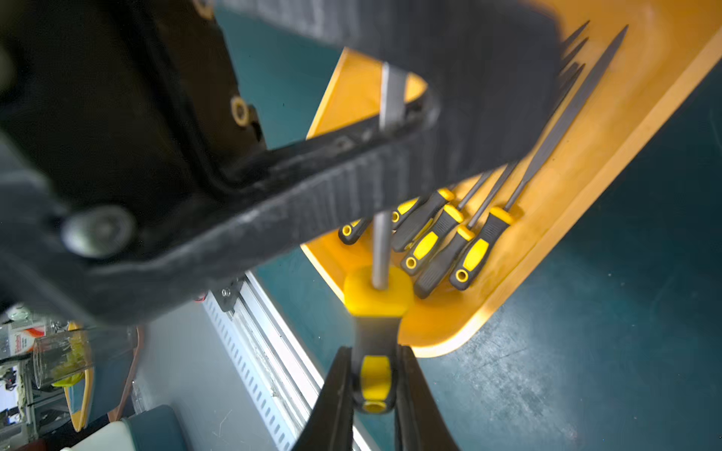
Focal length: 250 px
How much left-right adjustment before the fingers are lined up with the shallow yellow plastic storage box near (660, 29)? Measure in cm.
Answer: 16.2 right
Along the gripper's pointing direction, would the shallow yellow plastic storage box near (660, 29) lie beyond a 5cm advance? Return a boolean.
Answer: true
